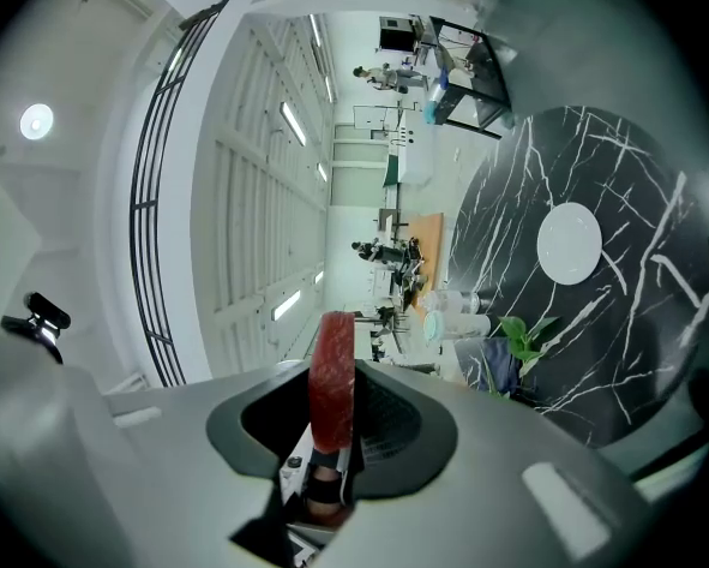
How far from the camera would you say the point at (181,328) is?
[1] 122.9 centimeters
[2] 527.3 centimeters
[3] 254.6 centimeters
1
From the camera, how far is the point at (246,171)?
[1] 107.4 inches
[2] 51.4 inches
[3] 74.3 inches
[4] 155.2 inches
3
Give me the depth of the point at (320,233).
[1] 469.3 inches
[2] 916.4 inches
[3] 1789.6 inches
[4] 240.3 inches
4
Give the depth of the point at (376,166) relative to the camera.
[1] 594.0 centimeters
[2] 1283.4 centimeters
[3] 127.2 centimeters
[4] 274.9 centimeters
1
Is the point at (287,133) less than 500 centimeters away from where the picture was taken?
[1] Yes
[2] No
1
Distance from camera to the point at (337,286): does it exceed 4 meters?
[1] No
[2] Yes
2
